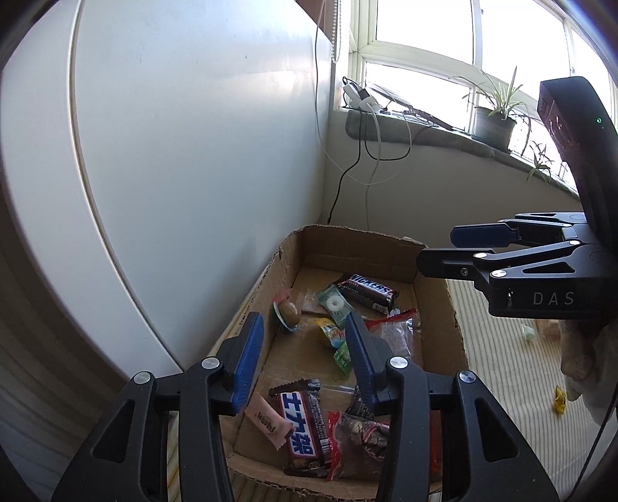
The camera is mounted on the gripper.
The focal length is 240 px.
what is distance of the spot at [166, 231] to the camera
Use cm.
14.0 centimetres
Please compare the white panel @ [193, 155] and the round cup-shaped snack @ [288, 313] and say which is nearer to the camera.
The white panel
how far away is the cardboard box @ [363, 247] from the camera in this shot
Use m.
0.287 metres
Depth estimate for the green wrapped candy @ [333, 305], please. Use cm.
25.0 centimetres
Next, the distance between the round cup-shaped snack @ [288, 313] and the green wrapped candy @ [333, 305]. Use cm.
5.5 centimetres
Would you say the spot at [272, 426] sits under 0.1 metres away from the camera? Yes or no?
No
